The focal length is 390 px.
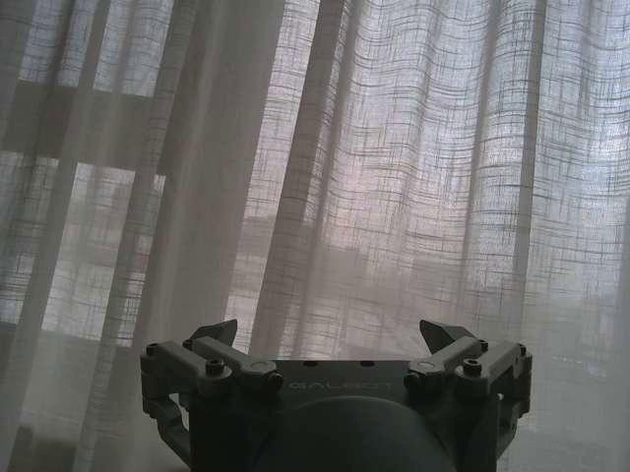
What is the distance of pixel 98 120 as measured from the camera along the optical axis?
1.554 feet

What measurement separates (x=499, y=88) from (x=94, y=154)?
47.8 centimetres

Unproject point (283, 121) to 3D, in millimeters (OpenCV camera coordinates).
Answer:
(-34, -154, 501)

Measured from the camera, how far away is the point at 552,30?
0.463m

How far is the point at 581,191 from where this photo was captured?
46.4cm

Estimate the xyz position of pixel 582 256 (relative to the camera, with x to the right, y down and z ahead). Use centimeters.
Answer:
(32.7, 1.9, 45.7)

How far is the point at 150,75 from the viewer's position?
0.498 m

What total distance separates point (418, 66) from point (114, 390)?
53.5 cm

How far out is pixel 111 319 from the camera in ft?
1.481

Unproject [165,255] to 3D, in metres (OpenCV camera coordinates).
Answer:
(-0.171, 0.018, 0.457)

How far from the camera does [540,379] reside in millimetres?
442

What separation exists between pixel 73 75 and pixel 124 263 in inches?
9.67

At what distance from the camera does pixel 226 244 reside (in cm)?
47.3

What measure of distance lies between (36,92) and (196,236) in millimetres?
275

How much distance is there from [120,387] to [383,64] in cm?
51.0

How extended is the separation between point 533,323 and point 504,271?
4.08 inches

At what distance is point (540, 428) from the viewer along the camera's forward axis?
433mm

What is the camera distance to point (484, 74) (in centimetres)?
44.9
